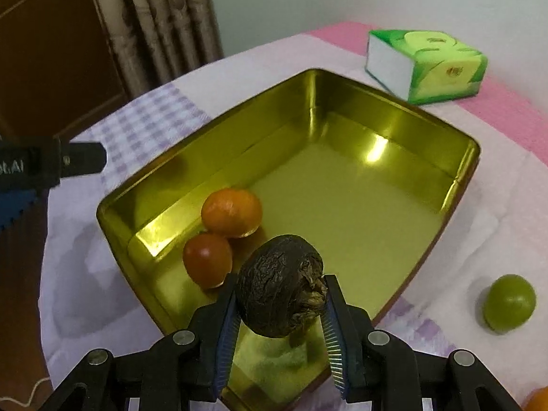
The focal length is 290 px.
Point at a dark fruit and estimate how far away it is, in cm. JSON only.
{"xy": [282, 290], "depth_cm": 9.7}
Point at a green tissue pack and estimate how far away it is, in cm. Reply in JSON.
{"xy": [421, 66], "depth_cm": 25.4}
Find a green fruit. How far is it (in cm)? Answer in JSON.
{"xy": [510, 301], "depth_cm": 12.8}
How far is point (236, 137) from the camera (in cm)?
24.5
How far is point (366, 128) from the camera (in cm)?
26.5
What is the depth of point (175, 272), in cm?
19.5
